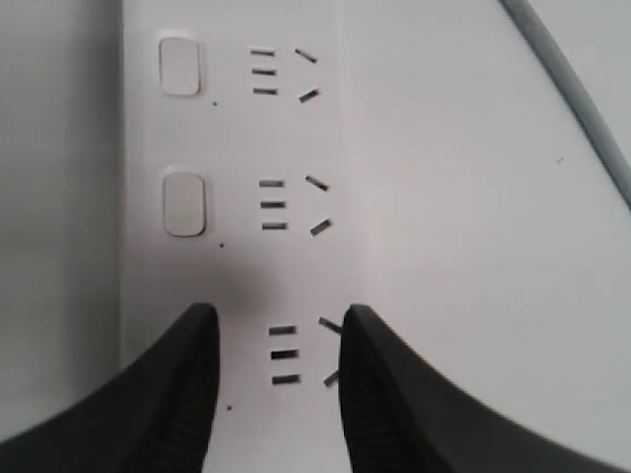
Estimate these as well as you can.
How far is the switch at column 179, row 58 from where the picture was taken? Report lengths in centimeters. Roughly 16.1 cm
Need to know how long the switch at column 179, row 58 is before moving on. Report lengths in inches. Roughly 0.7 in
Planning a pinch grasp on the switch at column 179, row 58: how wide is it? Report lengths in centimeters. Roughly 1.1 cm
